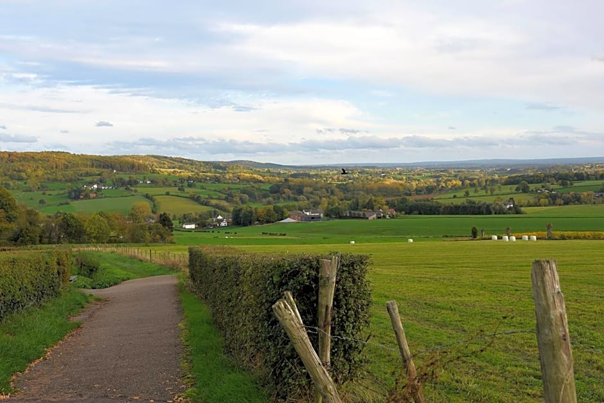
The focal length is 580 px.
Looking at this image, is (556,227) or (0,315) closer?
(0,315)

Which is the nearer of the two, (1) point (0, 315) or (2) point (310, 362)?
(2) point (310, 362)

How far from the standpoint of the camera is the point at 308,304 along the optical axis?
7363mm

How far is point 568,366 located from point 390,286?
63.2ft

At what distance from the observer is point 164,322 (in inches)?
655

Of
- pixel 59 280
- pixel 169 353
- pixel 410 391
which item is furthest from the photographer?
pixel 59 280

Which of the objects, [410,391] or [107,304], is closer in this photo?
[410,391]

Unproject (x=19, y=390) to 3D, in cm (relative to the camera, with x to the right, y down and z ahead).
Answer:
(-454, 304, 930)

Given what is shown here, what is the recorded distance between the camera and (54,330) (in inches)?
582

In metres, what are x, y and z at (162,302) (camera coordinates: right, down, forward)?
(-5.35, 3.86, 22.11)

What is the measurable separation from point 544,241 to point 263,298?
5047 cm

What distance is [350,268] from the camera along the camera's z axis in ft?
24.6

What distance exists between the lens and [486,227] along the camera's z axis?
249 feet

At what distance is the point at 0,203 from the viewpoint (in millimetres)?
70500

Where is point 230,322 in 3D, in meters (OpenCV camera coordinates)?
(-1.38, 2.36, 11.23)

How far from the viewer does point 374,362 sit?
10320 mm

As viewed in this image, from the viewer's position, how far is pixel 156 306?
21000 millimetres

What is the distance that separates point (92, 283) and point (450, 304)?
23116mm

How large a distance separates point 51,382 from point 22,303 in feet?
23.6

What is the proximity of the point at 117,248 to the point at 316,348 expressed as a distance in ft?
197

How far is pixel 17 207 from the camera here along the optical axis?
7450 centimetres

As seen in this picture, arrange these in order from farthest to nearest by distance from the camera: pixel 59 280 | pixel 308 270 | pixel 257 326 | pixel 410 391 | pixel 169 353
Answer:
pixel 59 280 → pixel 169 353 → pixel 257 326 → pixel 308 270 → pixel 410 391

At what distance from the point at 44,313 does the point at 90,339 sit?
323cm
